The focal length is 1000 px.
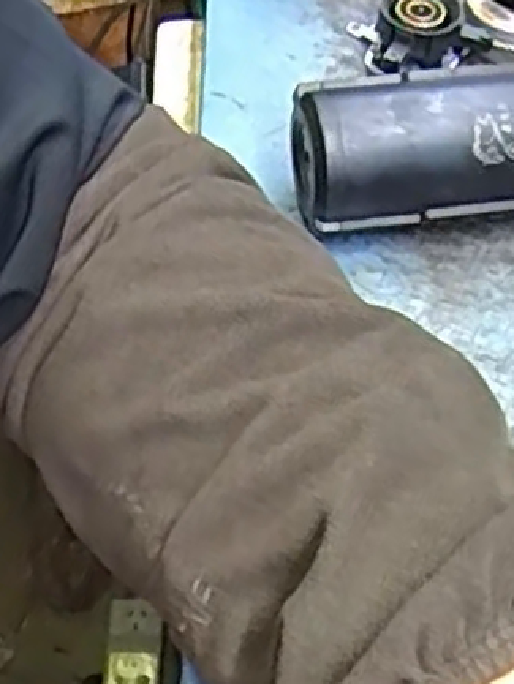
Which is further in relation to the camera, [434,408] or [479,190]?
[479,190]

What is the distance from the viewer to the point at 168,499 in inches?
10.27

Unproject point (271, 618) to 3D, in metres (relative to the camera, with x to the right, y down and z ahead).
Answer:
(0.004, 0.067, 0.239)

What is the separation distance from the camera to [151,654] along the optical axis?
1107mm

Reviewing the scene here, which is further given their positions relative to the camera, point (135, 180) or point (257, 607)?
point (135, 180)

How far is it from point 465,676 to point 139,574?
0.097 metres

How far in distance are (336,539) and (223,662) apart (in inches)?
1.97

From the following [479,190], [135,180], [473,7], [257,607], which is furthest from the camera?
[473,7]

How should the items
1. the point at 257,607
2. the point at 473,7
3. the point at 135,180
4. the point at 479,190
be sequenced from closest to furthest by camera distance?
the point at 257,607
the point at 135,180
the point at 479,190
the point at 473,7

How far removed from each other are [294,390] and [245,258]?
0.048 m

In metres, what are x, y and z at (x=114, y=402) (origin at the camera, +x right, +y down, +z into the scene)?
(-0.038, 0.016, 0.271)

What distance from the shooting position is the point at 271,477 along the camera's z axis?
243 millimetres

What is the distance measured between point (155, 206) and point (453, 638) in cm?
14.7

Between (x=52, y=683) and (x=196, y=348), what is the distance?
94.2 centimetres

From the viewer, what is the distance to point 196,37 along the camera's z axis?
512 mm

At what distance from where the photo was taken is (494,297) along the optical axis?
0.387m

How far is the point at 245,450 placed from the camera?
248mm

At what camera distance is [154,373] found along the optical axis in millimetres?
267

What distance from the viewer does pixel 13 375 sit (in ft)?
0.987

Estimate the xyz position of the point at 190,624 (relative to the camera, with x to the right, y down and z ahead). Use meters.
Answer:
(-0.017, 0.073, 0.255)

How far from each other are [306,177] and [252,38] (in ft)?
0.381

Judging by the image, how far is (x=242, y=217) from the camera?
29.4 centimetres
